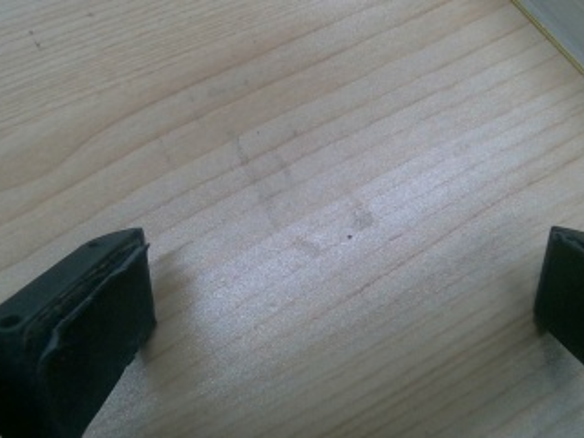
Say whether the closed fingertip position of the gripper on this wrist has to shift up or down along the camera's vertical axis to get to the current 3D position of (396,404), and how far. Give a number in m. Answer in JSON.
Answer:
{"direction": "down", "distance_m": 0.037}

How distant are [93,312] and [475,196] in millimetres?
94

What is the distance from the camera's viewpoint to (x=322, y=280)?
0.10m

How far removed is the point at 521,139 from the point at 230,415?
0.349 feet

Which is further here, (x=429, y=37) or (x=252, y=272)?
(x=429, y=37)

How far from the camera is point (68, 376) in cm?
6.1

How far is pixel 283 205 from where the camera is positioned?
0.348 ft

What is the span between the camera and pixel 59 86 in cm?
12.0

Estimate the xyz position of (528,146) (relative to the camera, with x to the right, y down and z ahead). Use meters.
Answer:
(0.067, -0.020, 0.110)

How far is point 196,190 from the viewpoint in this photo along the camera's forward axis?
4.26 inches

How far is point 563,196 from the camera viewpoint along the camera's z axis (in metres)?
0.10

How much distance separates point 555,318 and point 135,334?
0.09 m

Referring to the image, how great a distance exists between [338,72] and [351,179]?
1.40 inches

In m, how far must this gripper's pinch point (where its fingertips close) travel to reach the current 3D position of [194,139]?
0.05

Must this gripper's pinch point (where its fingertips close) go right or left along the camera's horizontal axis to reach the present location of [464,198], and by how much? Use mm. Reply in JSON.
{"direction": "right", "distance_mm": 34}

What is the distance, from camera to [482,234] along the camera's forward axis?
0.10 metres

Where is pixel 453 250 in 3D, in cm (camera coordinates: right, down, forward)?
(4.2, 0.8, 10.1)

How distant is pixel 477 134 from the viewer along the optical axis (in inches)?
4.39

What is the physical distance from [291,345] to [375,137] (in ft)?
0.20

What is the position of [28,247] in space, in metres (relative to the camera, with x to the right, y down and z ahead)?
(-0.069, 0.007, 0.104)

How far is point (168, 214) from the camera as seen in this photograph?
0.349ft

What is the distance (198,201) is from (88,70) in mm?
57

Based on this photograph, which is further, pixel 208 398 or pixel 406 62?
pixel 406 62

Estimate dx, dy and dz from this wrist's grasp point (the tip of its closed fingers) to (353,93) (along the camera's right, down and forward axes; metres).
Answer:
(0.005, -0.043, 0.004)

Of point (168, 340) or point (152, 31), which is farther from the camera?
point (152, 31)
